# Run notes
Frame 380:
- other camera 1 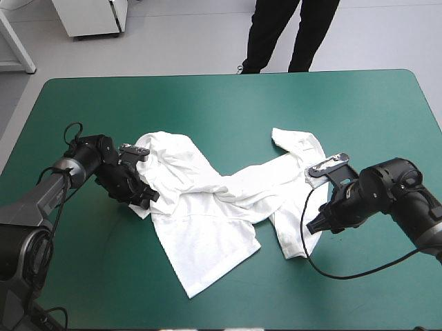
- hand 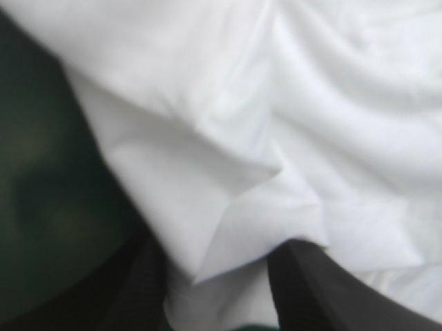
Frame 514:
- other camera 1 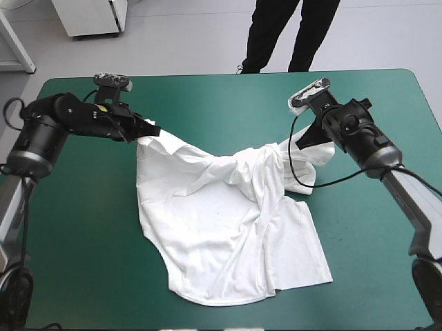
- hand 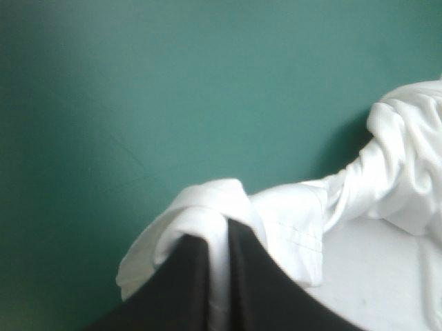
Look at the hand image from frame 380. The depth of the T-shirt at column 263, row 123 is 11.1cm.
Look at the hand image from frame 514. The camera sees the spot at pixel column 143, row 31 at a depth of 36.9cm.
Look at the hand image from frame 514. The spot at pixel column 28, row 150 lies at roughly 31.1cm from the camera.
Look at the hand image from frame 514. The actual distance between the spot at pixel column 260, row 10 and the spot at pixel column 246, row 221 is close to 35.1cm.
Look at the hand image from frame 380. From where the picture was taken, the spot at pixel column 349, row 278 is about 7.8cm away.
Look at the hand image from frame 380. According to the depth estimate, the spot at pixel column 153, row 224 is 10.0cm from the camera.
